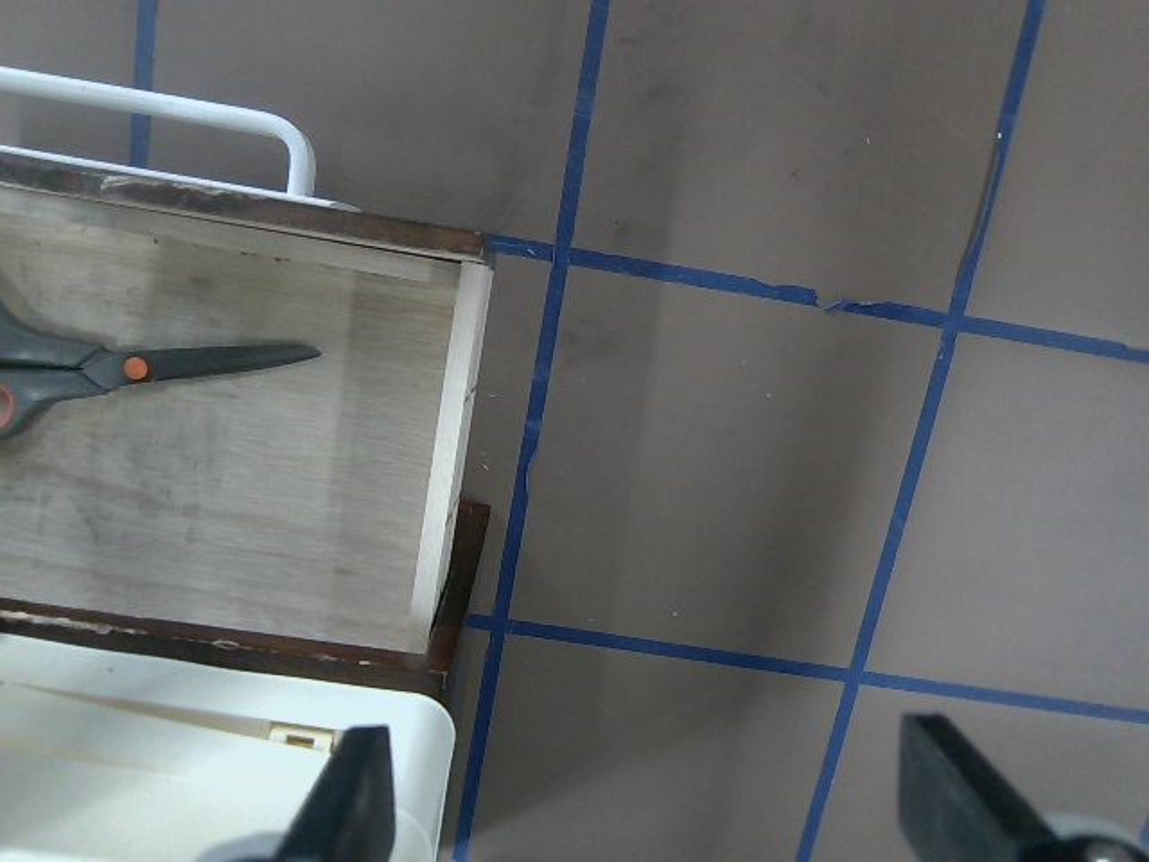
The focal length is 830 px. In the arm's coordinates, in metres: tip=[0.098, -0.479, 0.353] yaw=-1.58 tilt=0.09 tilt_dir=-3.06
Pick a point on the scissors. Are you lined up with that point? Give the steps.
Scissors: pixel (45, 369)
Going straight down, the gripper lands at: (594, 421)
Gap right in the picture ≈ -0.241 m
Gap up in the picture ≈ 0.053 m
Picture right, in the arm's axes = (cos(yaw), sin(yaw)) = (cos(-1.58), sin(-1.58)) = (-0.009, -1.000)
Picture up, in the arm's axes = (-sin(yaw), cos(yaw)) = (1.000, -0.009)
Move = gap right · picture right + gap up · picture up = -0.241 · (-0.009, -1.000) + 0.053 · (1.000, -0.009) = (0.055, 0.241) m
Target = tip + move = (0.098, -0.479) + (0.055, 0.241) = (0.153, -0.238) m
Length of the move = √(0.055² + 0.241²) = 0.247 m
Lined up (within 0.02 m)? 0.247 ≥ 0.02, so no
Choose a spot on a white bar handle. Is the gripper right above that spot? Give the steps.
White bar handle: pixel (22, 81)
Going straight down, the gripper lands at: (594, 421)
Gap right in the picture ≈ -0.225 m
Gap up in the picture ≈ 0.167 m
Picture right, in the arm's axes = (cos(yaw), sin(yaw)) = (cos(-1.58), sin(-1.58)) = (-0.009, -1.000)
Picture up, in the arm's axes = (-sin(yaw), cos(yaw)) = (1.000, -0.009)
Move = gap right · picture right + gap up · picture up = -0.225 · (-0.009, -1.000) + 0.167 · (1.000, -0.009) = (0.169, 0.223) m
Target = tip + move = (0.098, -0.479) + (0.169, 0.223) = (0.267, -0.256) m
Length of the move = √(0.169² + 0.223²) = 0.280 m
Lined up (within 0.02 m)? 0.280 ≥ 0.02, so no
